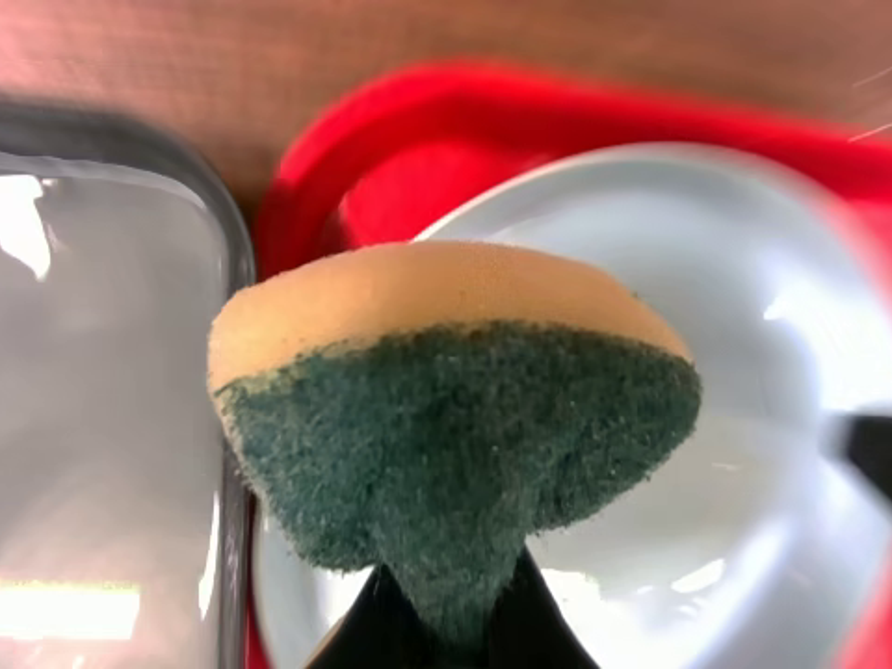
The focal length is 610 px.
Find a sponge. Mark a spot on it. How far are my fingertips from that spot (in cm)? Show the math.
Where the fingertips would meet: at (454, 549), depth ≈ 9.5 cm
Sponge: at (456, 391), depth ≈ 6.3 cm
Forward = object depth - fingertip depth = 6.3 - 9.5 = -3.2 cm
Right of the fingertips ≈ 0.1 cm
Down from the fingertips ≈ -2.8 cm
Distance = √(forward² + right² + down²) = √((-3.2)² + 0.1² + (-2.8)²) = 4.3 cm
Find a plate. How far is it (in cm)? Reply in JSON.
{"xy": [721, 573], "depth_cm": 19.3}
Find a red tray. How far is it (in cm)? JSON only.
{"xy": [448, 127], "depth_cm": 13.6}
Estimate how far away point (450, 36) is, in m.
0.140
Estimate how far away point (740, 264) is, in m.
0.168
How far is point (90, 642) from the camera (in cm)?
14.4
